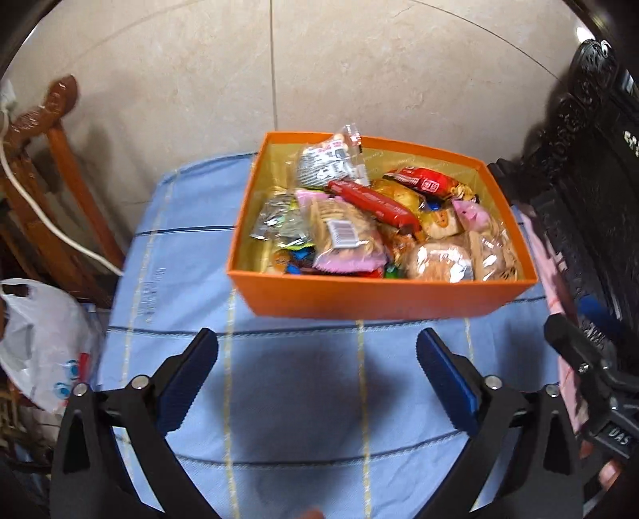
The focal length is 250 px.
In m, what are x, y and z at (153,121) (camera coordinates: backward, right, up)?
(-0.308, -0.288, 0.250)

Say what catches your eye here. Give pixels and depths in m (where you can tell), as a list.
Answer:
- blue cloth (304, 431): 0.222 m
- long red bar (372, 202): 0.236 m
- wooden chair (68, 161)
- white plastic bag (36, 339)
- orange box (380, 296): 0.221 m

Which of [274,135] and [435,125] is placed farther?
[435,125]

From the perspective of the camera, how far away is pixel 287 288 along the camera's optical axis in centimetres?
21.2

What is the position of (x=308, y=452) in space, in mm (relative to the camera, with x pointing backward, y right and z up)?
(-209, -10, -204)

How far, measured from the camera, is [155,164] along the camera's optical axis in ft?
1.280

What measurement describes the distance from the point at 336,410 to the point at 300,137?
0.341 m

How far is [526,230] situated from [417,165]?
301mm

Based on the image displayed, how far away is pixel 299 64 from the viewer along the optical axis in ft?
0.873

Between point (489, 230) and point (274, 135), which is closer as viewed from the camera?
point (489, 230)

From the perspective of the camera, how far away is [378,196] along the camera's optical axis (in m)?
0.240

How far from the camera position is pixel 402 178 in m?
0.289

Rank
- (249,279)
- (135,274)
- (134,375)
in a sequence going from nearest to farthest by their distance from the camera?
1. (249,279)
2. (134,375)
3. (135,274)

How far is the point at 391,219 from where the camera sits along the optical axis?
218 mm

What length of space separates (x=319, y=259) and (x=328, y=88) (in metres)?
0.282

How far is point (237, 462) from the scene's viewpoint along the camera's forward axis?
196mm

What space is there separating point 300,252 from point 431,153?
9.68 inches

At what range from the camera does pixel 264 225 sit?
270 millimetres
